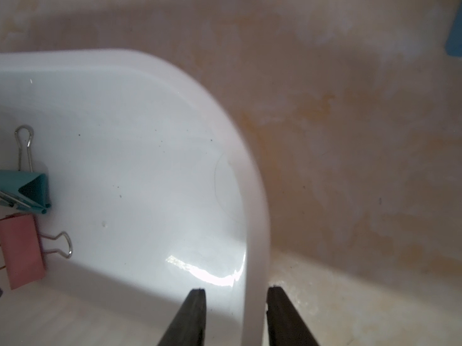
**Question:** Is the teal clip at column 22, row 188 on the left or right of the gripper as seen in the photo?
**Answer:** left

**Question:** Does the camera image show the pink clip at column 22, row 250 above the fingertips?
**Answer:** yes

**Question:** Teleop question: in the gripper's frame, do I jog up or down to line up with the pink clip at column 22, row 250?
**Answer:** down

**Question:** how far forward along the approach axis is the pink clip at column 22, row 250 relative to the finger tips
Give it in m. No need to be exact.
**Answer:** 0.07

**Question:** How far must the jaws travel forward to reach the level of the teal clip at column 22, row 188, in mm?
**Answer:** 78

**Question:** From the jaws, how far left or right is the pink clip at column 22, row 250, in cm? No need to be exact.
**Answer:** left: 17

